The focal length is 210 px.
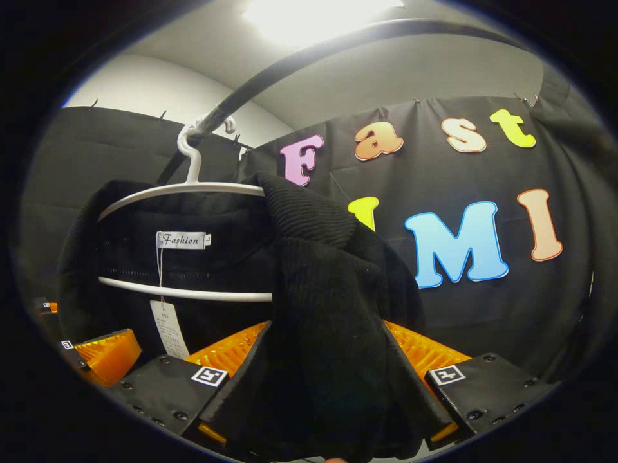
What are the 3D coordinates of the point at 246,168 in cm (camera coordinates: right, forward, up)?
(-39.3, 118.9, 43.9)

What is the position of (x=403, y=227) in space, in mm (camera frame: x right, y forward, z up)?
(322, 656, 15)

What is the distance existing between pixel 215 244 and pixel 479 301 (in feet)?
2.348

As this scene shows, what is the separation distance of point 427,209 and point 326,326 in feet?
2.204

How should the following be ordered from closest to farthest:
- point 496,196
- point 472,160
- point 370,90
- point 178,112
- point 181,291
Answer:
1. point 181,291
2. point 496,196
3. point 472,160
4. point 178,112
5. point 370,90

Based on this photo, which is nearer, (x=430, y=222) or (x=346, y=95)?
(x=430, y=222)

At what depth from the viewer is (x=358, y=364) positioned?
88 mm

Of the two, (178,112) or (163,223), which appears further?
(178,112)

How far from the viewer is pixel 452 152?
0.603m

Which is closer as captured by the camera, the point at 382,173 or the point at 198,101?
the point at 382,173

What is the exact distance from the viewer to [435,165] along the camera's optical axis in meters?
0.634

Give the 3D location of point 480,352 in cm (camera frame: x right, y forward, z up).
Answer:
(55.7, 38.5, -45.6)

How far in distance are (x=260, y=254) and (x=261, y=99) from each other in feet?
8.770

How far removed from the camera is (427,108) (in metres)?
0.706

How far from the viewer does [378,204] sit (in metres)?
0.728

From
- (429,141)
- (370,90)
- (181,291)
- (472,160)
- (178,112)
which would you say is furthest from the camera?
(370,90)

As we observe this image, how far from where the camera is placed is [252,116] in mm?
2090

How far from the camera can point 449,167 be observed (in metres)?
0.600

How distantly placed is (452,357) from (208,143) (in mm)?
1430

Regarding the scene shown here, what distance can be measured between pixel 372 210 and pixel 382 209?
4.0 cm

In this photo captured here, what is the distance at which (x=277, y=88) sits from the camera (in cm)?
181.0

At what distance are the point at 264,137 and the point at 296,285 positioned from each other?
100.65 inches

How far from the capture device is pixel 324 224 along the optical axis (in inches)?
5.18
